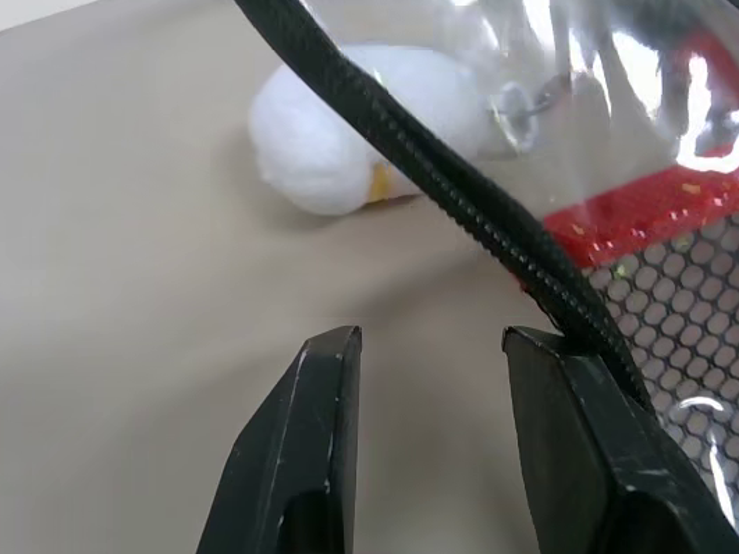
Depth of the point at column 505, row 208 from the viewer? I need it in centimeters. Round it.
7
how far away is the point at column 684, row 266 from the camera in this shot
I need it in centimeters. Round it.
10
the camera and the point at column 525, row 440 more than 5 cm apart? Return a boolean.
true
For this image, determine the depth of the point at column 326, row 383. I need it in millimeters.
74
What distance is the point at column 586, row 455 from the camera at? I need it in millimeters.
65
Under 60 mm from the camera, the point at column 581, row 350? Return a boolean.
false
